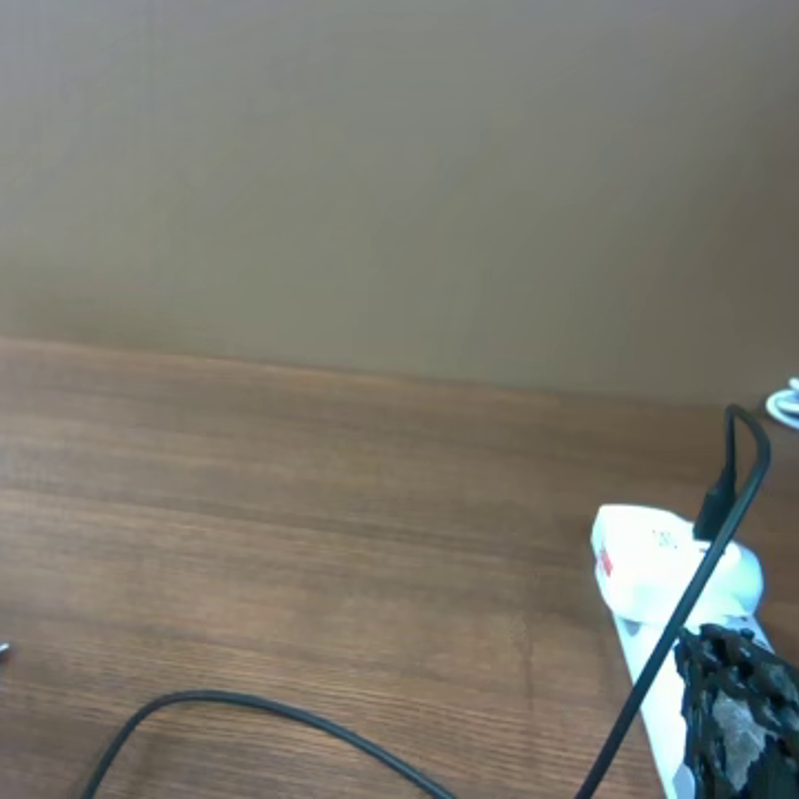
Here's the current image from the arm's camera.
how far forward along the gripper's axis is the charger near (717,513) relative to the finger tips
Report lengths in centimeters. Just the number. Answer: 21.2
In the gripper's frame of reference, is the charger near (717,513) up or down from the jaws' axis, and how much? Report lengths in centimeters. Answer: 11.8 down
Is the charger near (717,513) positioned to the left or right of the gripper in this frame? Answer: right
